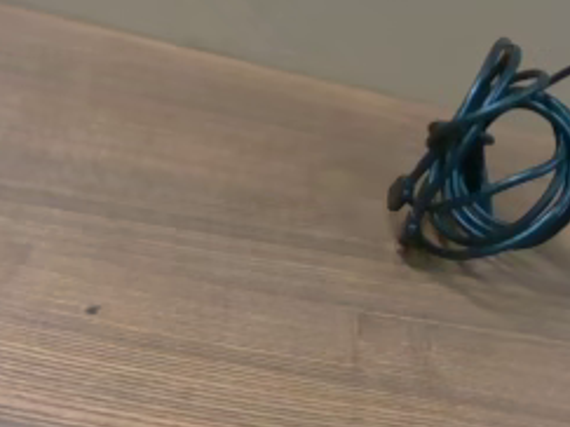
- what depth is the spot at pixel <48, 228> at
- Roughly 39 cm.
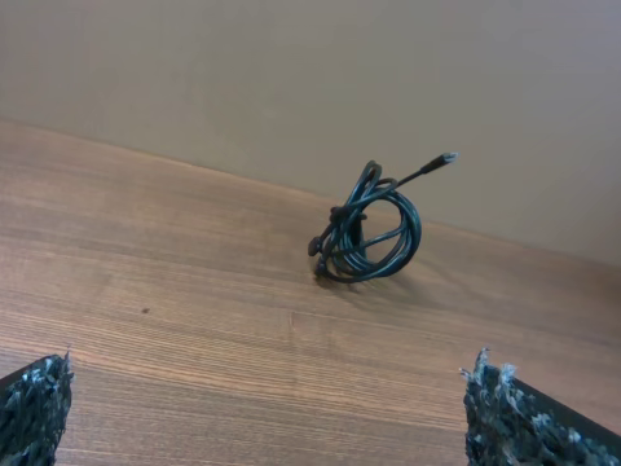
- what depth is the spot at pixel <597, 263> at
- Roughly 75 cm.
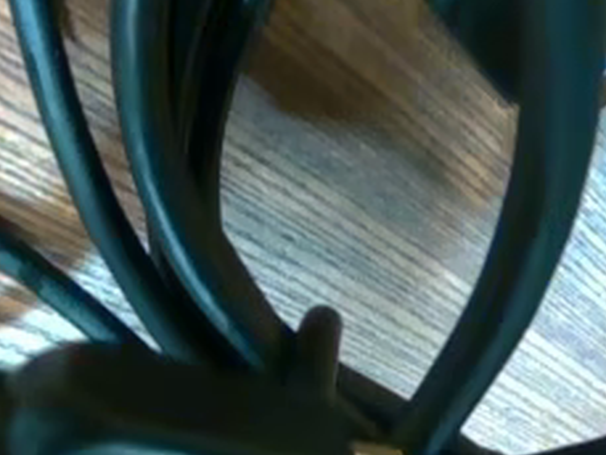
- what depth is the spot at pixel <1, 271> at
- Roughly 14 cm.
